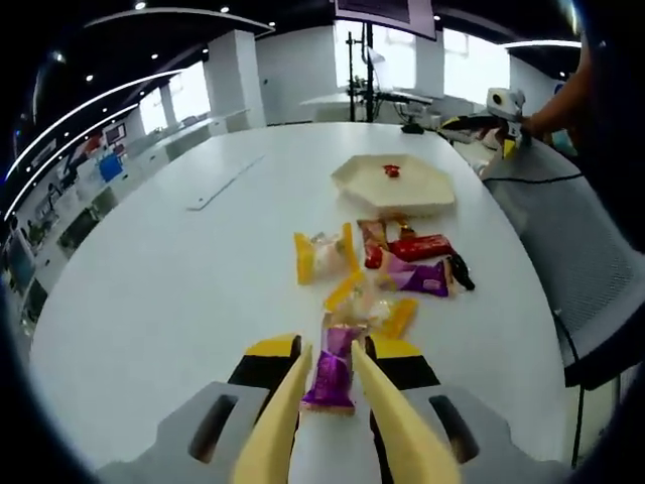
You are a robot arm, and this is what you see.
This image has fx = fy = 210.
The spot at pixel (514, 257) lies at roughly 0.219 m from the camera.
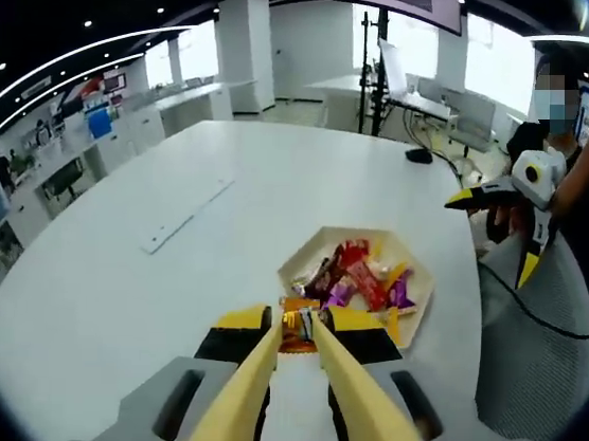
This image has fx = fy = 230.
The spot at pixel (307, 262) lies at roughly 0.336 m from the camera.
